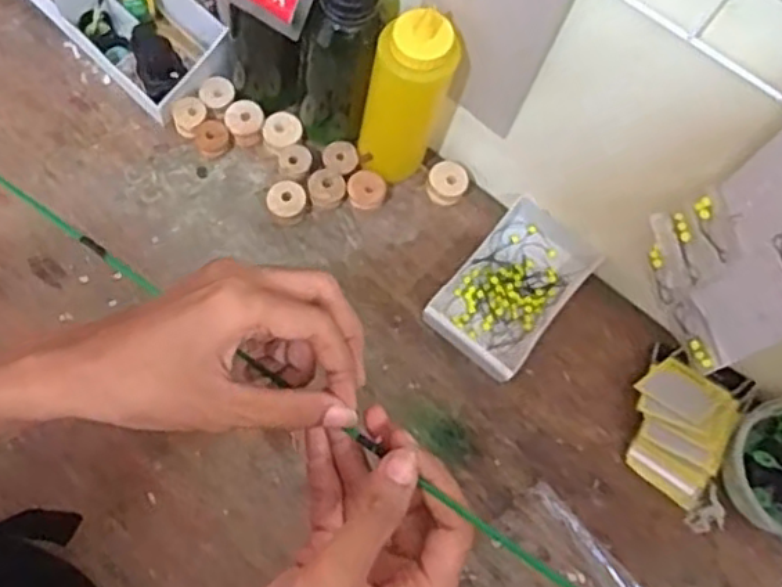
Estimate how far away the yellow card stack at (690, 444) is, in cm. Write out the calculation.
Edges: (712, 378), (644, 481)
Real span ≈ 9.5 cm
Apparent span = √((712 - 644)² + (481 - 378)²) = 123 px
Focal length ≈ 830 px
Depth = focal length × real span / apparent span = 830 × 9.5 / 123 = 64.1 cm
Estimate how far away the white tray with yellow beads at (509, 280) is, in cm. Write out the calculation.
Edges: (564, 228), (461, 352)
Real span ≈ 13.4 cm
Apparent span = √((564 - 461)² + (352 - 228)²) = 161 px
Depth = focal length × real span / apparent span = 830 × 13.4 / 161 = 69.1 cm
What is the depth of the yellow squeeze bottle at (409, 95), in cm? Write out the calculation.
Edges: (436, 9), (381, 178)
Real span ≈ 14.2 cm
Apparent span = √((436 - 381)² + (178 - 9)²) = 178 px
Depth = focal length × real span / apparent span = 830 × 14.2 / 178 = 66.2 cm
